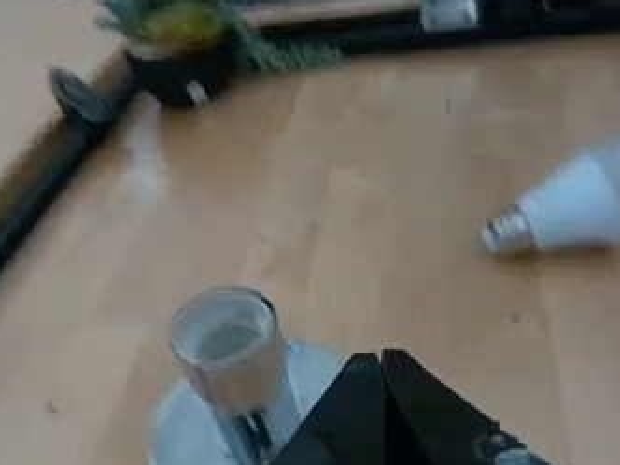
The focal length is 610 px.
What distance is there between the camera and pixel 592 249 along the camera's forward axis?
332 millimetres

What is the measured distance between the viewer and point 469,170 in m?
0.41

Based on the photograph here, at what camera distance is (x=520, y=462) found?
64 mm

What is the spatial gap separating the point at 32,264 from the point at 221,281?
13.7cm

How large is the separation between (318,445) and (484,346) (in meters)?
0.24

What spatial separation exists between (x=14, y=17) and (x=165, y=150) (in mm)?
515

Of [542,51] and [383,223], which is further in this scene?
[542,51]

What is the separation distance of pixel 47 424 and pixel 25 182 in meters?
0.28

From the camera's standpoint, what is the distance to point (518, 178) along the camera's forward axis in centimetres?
39.5

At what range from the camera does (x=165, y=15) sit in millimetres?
528

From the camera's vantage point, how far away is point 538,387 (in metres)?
0.27

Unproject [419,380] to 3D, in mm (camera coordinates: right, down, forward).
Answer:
(17, 22, 90)

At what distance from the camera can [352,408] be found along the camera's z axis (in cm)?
7.8

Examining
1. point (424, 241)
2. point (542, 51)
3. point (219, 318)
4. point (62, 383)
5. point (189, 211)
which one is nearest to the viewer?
point (219, 318)

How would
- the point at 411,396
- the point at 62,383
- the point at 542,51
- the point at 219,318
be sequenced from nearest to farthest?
the point at 411,396 → the point at 219,318 → the point at 62,383 → the point at 542,51

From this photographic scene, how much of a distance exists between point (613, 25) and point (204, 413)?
0.49 metres

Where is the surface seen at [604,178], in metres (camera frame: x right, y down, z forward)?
(0.153, -0.028, 0.312)

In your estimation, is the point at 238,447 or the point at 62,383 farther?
the point at 62,383

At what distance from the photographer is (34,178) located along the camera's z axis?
52.0cm

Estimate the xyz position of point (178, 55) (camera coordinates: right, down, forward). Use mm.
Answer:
(-109, -147, 519)

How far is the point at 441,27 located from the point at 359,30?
8.0cm

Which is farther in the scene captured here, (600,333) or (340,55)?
(340,55)

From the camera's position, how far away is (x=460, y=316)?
12.11 inches
